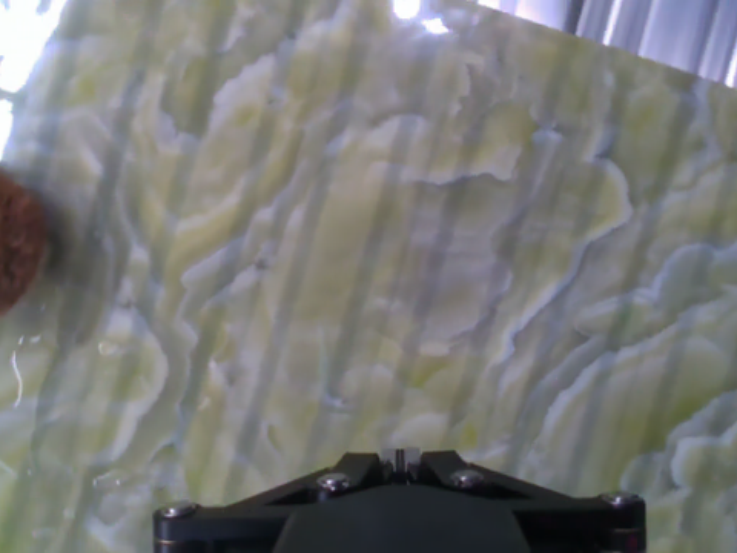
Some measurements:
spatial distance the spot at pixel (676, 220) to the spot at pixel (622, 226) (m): 0.034
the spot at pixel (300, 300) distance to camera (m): 0.425
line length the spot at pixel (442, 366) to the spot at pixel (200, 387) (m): 0.148
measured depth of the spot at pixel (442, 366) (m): 0.426
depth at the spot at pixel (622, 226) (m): 0.419
